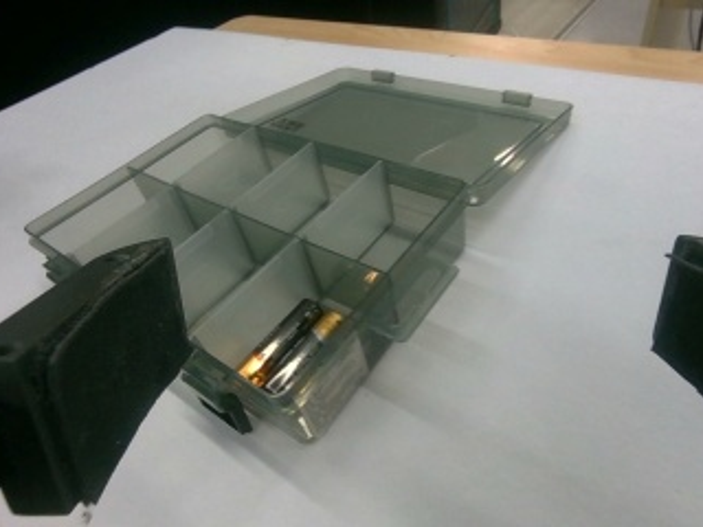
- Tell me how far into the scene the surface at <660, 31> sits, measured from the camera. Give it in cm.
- about 126.2 cm
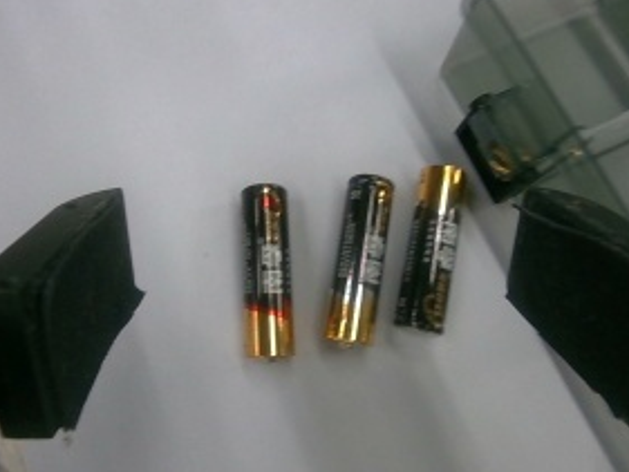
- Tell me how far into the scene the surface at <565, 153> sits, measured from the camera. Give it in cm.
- about 12.2 cm
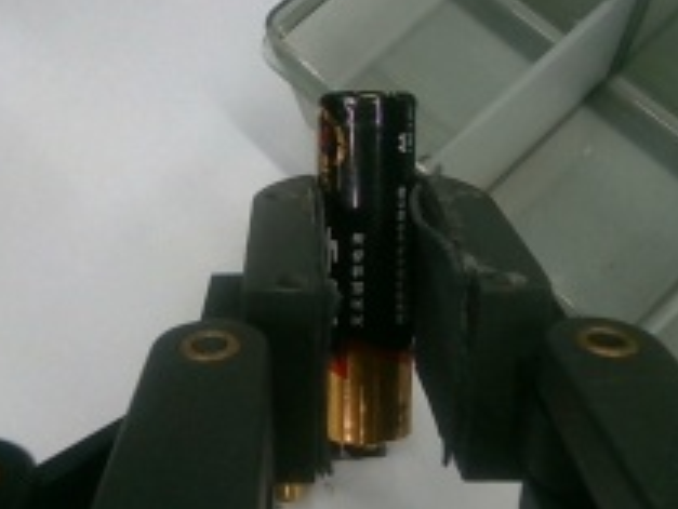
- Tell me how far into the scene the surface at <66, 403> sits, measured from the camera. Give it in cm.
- about 17.0 cm
